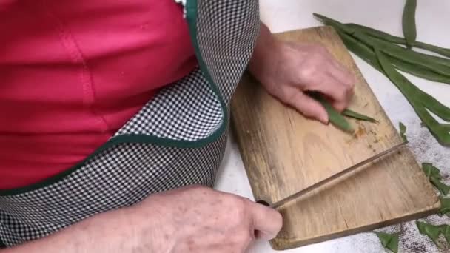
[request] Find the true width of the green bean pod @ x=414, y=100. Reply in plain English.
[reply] A gripper closing on the green bean pod @ x=414, y=100 needs an opening of about 0.021 m.
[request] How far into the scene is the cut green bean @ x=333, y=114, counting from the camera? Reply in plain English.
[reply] Relative to the camera, the cut green bean @ x=333, y=114 sits at a depth of 0.962 m.
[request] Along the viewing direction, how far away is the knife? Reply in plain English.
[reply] From where the picture was taken, the knife is about 0.899 m away.
